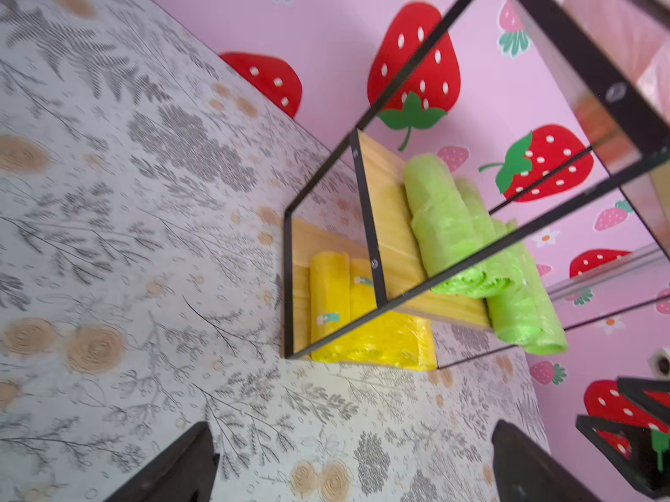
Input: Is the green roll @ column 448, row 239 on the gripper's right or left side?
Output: right
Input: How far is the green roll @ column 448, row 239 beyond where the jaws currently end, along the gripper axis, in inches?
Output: 7.0
